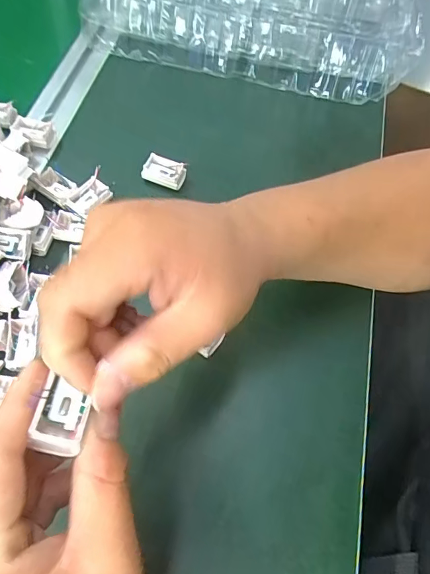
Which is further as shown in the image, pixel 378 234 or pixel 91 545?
pixel 378 234

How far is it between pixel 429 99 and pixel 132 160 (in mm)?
923

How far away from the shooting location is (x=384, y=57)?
42.7 centimetres

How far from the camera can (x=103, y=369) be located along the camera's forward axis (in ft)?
0.578

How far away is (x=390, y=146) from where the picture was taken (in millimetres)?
1244

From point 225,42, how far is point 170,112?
9.5cm

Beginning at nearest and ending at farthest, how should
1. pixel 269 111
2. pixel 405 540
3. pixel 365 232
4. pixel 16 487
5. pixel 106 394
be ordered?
1. pixel 16 487
2. pixel 106 394
3. pixel 365 232
4. pixel 405 540
5. pixel 269 111

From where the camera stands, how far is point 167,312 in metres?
0.187

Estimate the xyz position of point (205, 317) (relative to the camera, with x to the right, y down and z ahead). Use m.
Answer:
(-0.004, 0.013, 0.188)

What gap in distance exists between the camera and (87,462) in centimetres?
17.2

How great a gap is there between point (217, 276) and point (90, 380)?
6.8 centimetres

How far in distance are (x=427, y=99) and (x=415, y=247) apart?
1.016 m

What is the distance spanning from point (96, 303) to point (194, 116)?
0.386 meters

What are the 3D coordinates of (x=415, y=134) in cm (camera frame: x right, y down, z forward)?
(56.5, -42.7, 121.8)

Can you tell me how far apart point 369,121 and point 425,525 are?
1.245ft

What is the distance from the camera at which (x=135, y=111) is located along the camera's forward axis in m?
0.502

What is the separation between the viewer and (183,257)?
179 millimetres

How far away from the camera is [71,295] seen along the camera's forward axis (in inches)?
6.40

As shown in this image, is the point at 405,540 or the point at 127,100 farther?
the point at 127,100

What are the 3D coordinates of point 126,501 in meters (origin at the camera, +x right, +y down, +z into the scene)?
(-0.035, 0.085, 0.171)

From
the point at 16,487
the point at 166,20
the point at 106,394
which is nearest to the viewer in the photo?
the point at 16,487

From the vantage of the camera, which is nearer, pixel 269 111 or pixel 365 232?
pixel 365 232

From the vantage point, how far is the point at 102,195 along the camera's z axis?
1.170 feet
